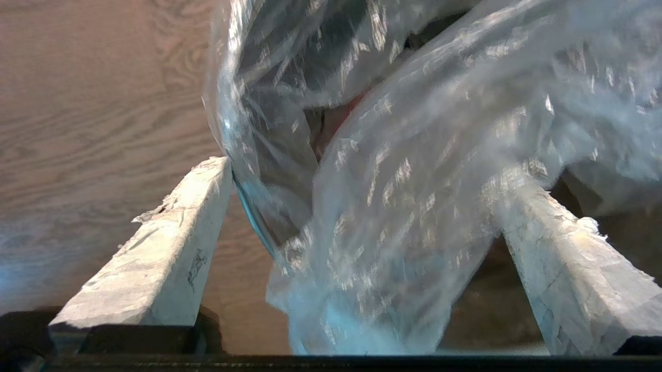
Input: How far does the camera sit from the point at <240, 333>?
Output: Roughly 20.4 inches from the viewpoint.
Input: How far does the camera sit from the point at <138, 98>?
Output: Roughly 17.5 inches from the viewpoint.
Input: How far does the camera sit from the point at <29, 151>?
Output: Roughly 18.8 inches from the viewpoint.
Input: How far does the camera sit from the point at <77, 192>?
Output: Roughly 19.2 inches from the viewpoint.
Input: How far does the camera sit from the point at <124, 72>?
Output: Roughly 17.2 inches from the viewpoint.
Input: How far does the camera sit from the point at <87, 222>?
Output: Roughly 19.7 inches from the viewpoint.
